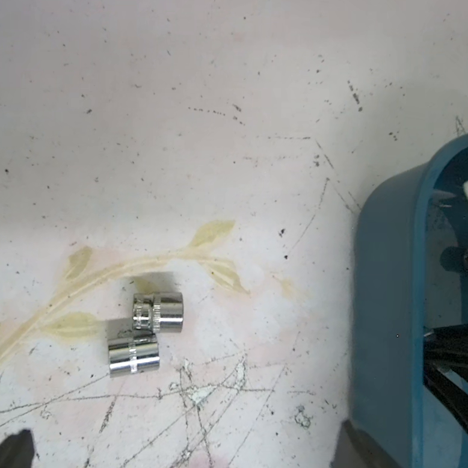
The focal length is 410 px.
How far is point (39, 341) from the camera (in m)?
0.21
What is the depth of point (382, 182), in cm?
25.9
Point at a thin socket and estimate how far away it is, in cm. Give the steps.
Position in the image: (160, 305)
Edge pixels: (132, 312), (183, 312)
Span in pixels = 183 − 132 = 51 px
Real span ≈ 2.5 cm
Depth = focal length × real span / span in pixels = 410 × 2.5 / 51 = 20.1 cm
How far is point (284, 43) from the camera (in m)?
0.25
